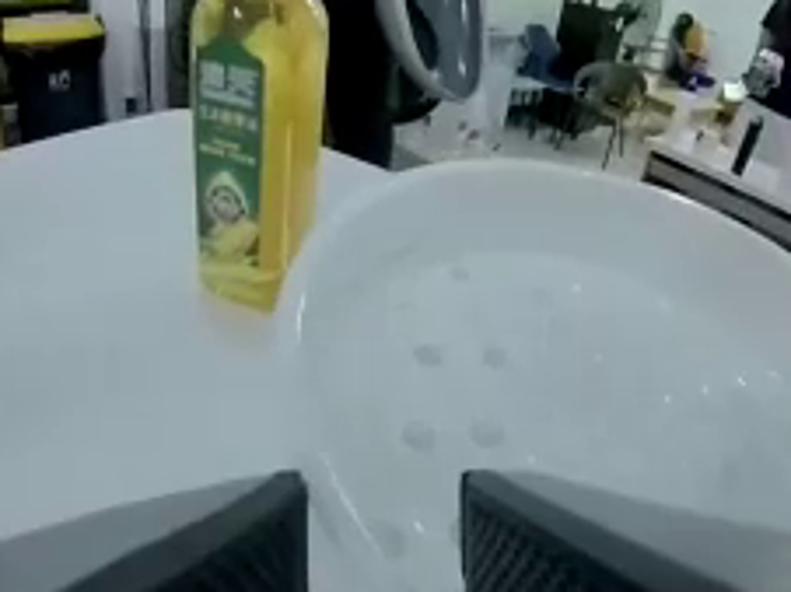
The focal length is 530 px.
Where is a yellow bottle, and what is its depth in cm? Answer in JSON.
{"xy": [257, 26], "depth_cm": 19.1}
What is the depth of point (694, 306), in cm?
15.7
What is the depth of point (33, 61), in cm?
176.6
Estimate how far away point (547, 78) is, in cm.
392.1
